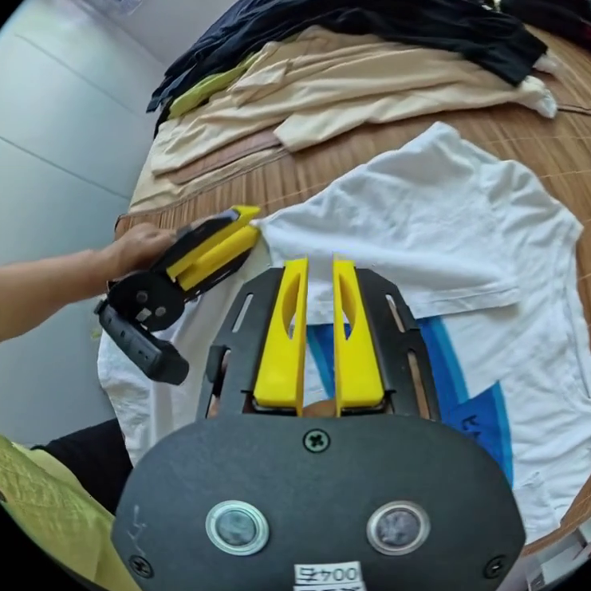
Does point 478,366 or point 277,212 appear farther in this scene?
point 277,212

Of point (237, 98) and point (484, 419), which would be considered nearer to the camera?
point (484, 419)

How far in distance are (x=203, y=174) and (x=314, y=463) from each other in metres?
0.487

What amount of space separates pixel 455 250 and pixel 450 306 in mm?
63

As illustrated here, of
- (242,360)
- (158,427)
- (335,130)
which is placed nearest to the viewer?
(242,360)

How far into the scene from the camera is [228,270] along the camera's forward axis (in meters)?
0.286

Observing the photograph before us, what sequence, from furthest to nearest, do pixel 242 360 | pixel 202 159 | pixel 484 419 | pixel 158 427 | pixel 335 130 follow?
1. pixel 202 159
2. pixel 158 427
3. pixel 335 130
4. pixel 484 419
5. pixel 242 360

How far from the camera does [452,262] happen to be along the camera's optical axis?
197 millimetres

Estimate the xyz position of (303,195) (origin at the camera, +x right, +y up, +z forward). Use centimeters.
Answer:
(0.9, 14.3, 29.6)

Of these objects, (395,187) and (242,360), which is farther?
(395,187)

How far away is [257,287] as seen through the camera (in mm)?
100

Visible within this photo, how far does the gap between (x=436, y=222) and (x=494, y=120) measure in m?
0.223

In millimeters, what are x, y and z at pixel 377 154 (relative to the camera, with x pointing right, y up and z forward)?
(110, 193, 252)

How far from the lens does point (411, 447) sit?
1.70 inches

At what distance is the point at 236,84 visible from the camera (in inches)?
12.91

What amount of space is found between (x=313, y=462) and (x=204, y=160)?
0.519 m

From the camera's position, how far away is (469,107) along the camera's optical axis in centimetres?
18.3

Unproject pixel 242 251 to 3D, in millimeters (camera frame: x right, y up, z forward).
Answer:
(-71, 57, 288)

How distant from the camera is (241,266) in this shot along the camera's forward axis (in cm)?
30.8

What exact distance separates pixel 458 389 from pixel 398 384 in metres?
0.212

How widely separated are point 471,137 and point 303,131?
0.258 m

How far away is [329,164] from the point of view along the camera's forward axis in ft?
0.925

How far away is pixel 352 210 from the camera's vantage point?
0.247 metres
